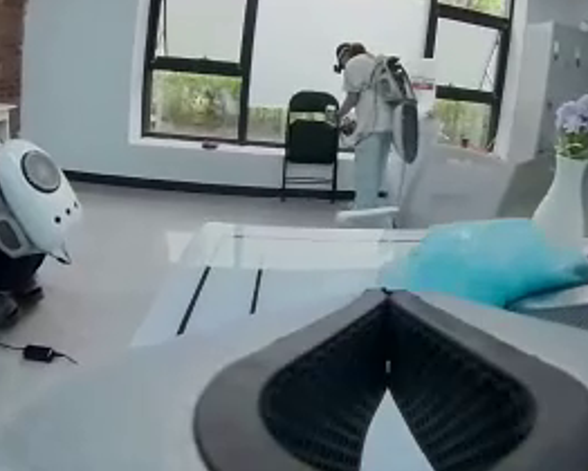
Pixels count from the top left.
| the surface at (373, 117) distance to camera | 2.08 meters |
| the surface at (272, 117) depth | 3.01 meters |
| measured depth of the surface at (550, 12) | 2.23 meters |
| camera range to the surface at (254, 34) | 2.66 meters |
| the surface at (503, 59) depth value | 2.71 meters |
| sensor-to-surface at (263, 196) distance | 3.04 meters |
